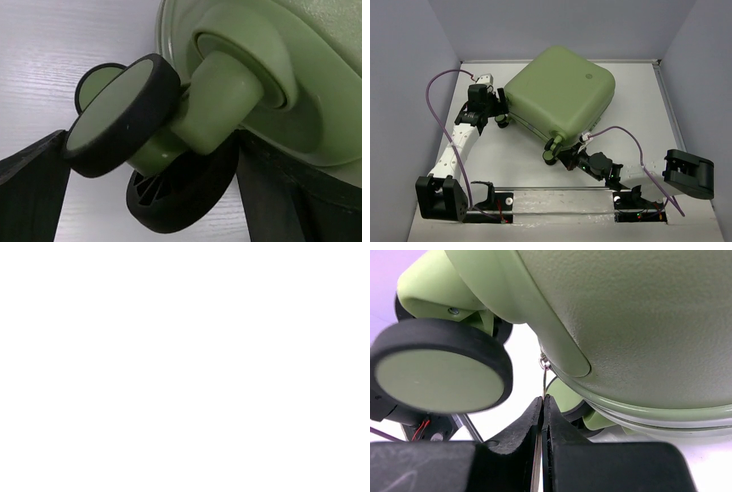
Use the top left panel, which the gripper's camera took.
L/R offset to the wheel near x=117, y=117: 1.0 cm to the left
